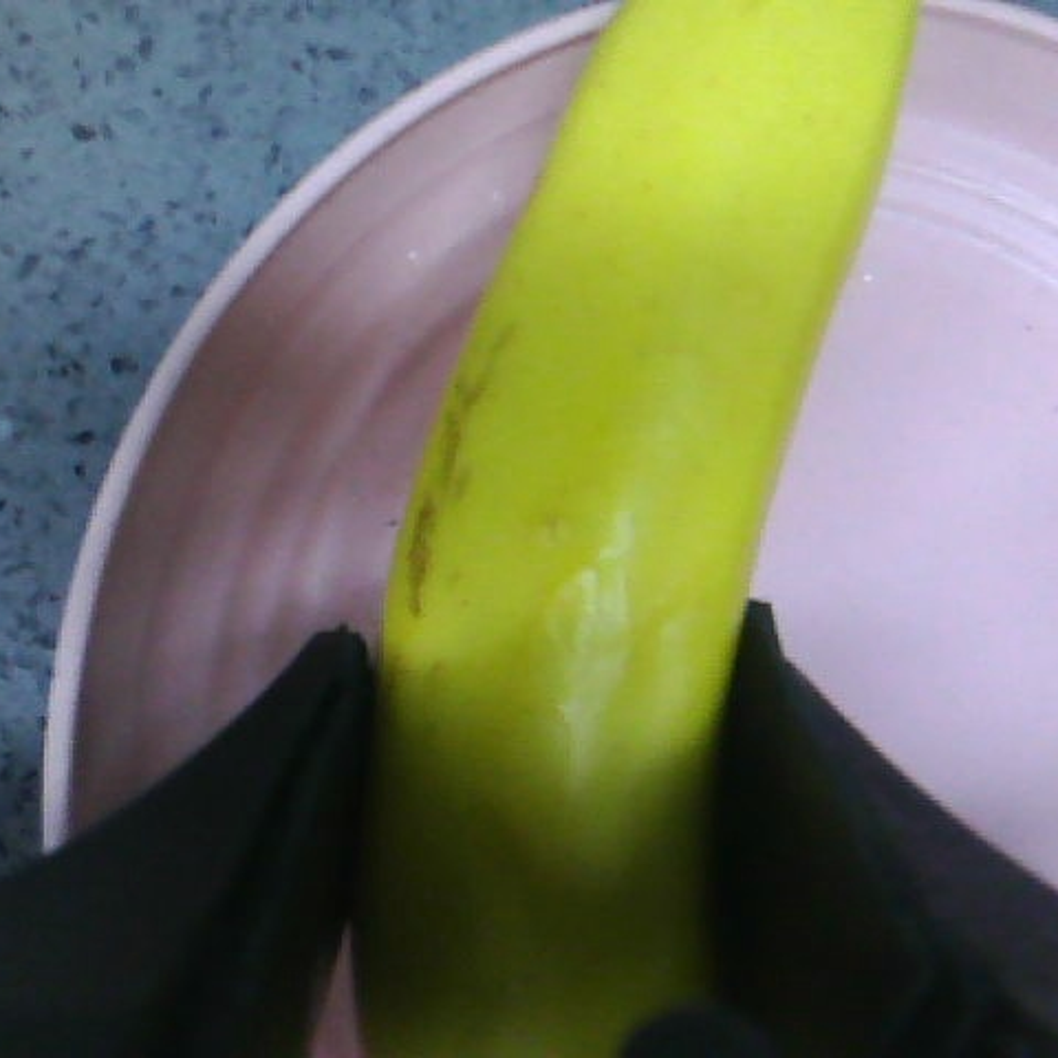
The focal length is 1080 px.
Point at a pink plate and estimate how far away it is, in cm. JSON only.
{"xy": [1017, 560], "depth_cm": 16.4}
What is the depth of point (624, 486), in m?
0.11
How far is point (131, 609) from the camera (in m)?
0.13
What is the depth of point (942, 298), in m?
0.17
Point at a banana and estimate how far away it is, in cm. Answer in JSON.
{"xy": [587, 519], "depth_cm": 10.8}
